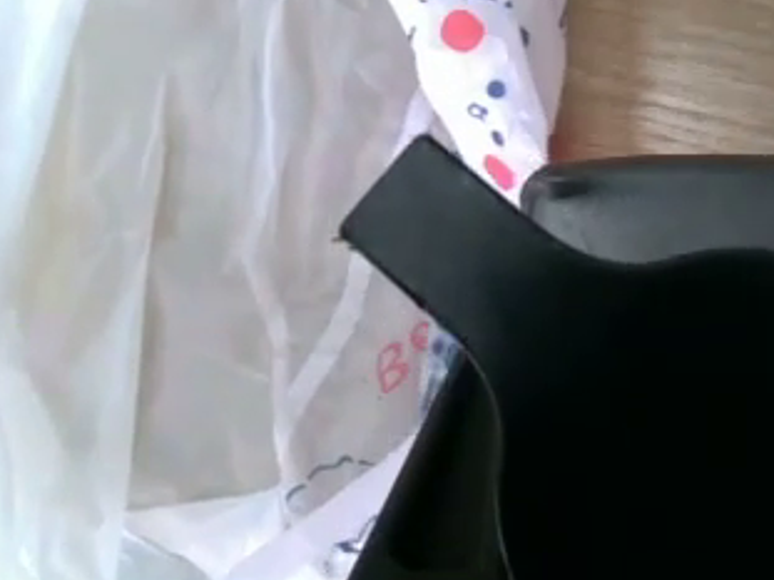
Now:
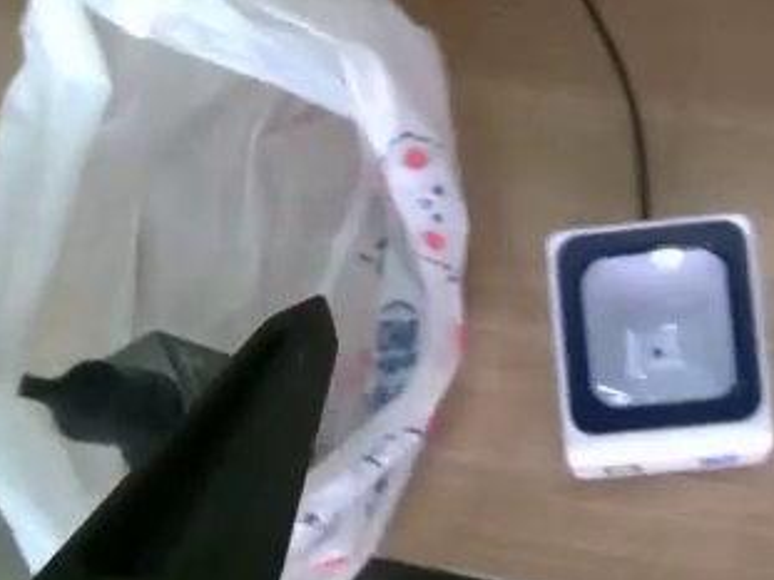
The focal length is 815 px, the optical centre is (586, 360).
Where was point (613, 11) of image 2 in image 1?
out of view
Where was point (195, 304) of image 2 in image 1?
[218, 235]
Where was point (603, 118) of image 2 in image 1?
out of view
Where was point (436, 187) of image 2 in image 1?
[494, 85]
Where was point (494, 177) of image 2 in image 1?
[630, 52]
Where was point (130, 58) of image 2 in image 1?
out of view
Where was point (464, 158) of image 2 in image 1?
[587, 18]
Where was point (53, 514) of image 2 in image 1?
out of view
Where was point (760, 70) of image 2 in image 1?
out of view
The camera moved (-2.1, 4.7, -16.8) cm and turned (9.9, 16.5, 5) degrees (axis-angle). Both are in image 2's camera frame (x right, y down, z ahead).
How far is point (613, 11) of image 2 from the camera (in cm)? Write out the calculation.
In image 1: out of view, so can't triangulate
Depth ≈ 46.2 cm
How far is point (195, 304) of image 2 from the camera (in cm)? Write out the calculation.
In image 1: (218, 235)
Lens distortion: small
Without the rotation = (218, 235) rotated by (-9.9, -16.5, -5) degrees = (-118, 417)
Parallax in x = -118 − 195 = -313 px
Pixels from centre = -118 − 586 = -704 px
Depth = (focal length × move right − pixels from centre × move ahead) ÷ parallax = (815 × (-2.1) − (-704) × (-16.8)) ÷ (-313) = (-1711.5 − 11827.2) ÷ (-313) = -13538.7 ÷ (-313) = 43.3 cm
